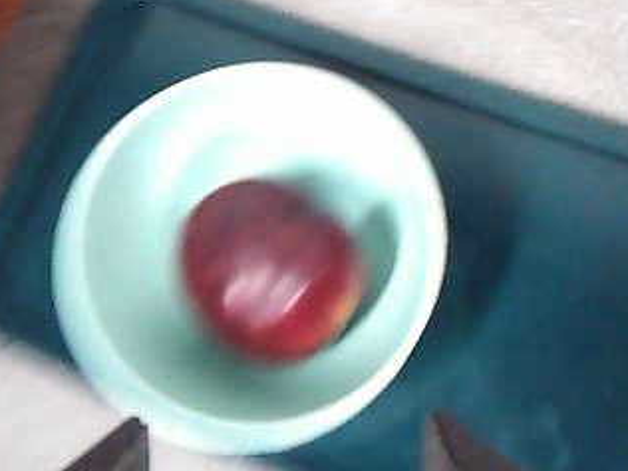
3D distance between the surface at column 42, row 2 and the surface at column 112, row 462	31.2 cm
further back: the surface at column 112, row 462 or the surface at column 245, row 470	the surface at column 245, row 470
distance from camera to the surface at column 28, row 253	35.1 cm
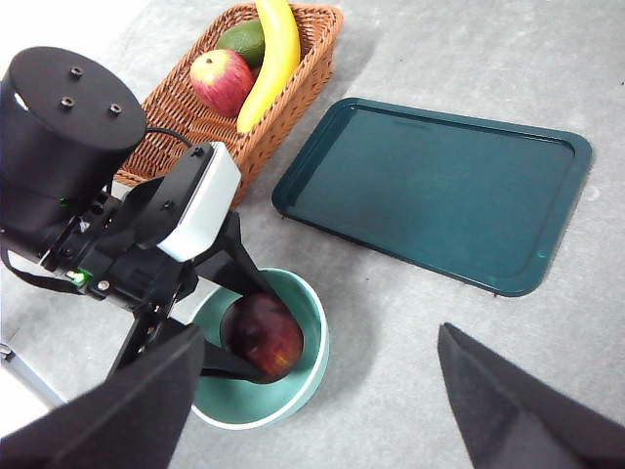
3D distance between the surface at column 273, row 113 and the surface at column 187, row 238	26.1 cm
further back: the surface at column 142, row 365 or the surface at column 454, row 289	the surface at column 454, row 289
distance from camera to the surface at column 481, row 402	9.5 cm
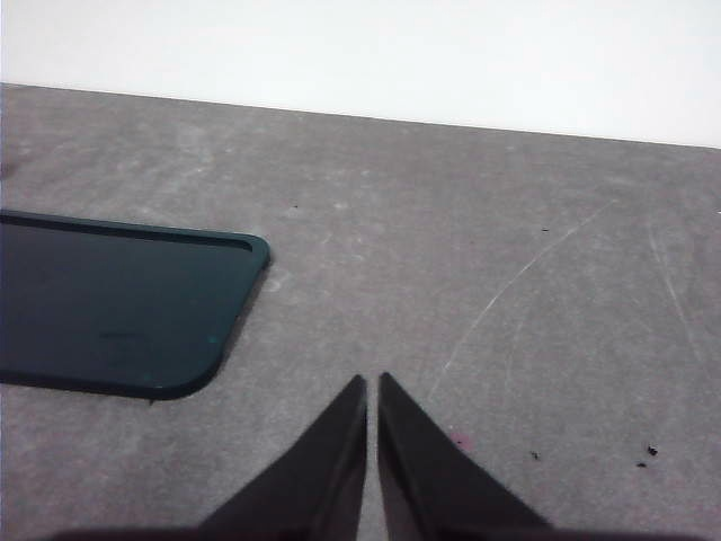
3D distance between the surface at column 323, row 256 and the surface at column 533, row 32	42.9 cm
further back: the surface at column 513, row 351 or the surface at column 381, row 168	the surface at column 381, row 168
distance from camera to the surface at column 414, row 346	31.2 cm
